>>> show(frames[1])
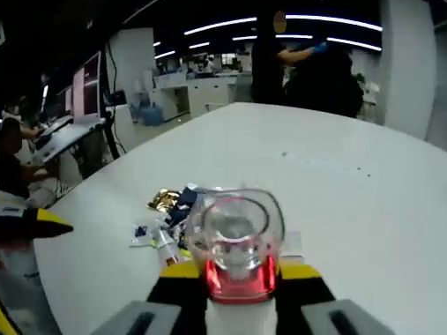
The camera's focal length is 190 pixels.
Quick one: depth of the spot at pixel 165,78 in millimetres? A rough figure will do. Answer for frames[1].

3197

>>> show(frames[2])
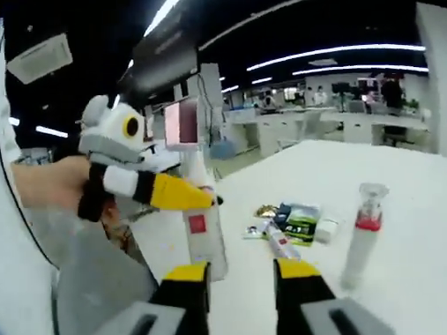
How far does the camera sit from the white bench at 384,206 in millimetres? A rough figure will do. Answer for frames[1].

249

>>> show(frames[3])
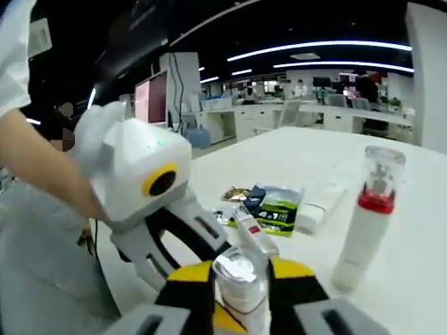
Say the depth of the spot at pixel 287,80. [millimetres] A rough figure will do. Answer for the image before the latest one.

4985

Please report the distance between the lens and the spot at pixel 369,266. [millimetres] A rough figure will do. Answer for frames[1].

165

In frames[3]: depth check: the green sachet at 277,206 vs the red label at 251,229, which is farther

green sachet

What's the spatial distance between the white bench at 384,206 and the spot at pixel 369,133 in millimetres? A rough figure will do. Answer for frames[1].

486

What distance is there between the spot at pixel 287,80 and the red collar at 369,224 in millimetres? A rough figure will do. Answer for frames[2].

5825

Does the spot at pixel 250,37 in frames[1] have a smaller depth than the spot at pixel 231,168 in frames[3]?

no

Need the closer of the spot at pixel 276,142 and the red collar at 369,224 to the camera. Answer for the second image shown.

red collar at 369,224

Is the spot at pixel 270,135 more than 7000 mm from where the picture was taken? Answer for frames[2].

no

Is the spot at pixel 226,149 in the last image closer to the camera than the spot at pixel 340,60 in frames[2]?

yes

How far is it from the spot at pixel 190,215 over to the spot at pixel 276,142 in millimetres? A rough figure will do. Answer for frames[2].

2922

